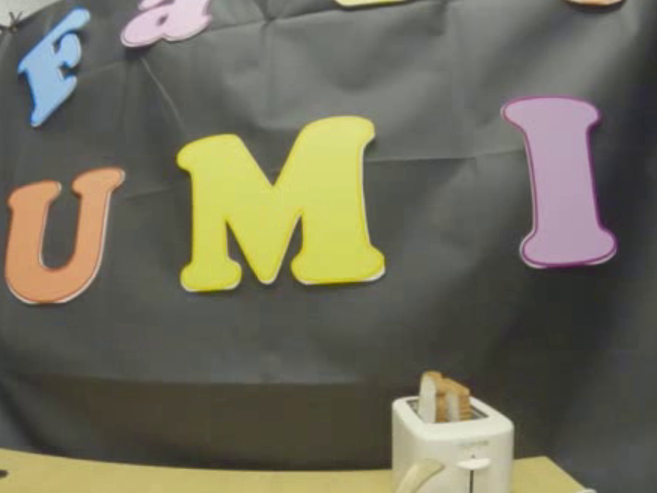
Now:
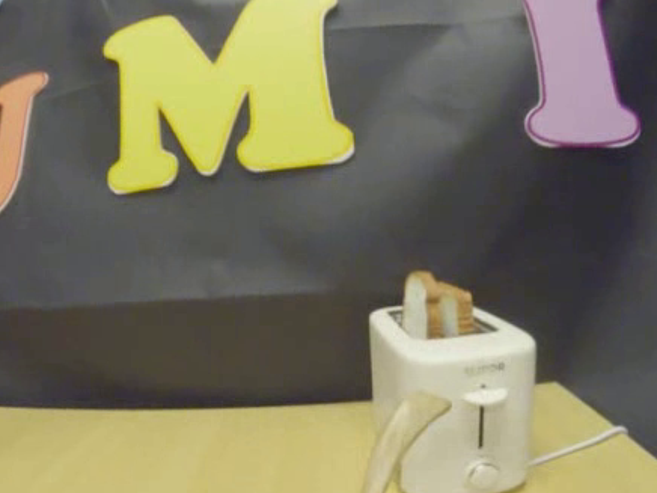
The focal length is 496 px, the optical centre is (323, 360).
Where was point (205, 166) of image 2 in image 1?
[265, 276]
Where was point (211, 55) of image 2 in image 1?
[271, 177]
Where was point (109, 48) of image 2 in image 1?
[181, 159]
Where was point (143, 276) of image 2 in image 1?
[210, 361]
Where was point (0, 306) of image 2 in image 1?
[77, 373]
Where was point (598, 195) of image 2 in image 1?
[579, 303]
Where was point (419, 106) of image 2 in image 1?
[438, 234]
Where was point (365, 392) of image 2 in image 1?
[386, 462]
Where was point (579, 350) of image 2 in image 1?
[561, 430]
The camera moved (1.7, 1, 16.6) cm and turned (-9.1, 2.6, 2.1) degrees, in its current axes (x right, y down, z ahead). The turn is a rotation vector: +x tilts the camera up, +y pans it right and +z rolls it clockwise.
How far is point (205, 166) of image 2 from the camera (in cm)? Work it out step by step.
Same point in image 1: (265, 276)
Lens distortion: too large to triangulate
Depth by eye ~ 60.3 cm
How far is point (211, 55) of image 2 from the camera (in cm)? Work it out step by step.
Same point in image 1: (271, 177)
Lens distortion: too large to triangulate
Depth by eye ~ 55.3 cm
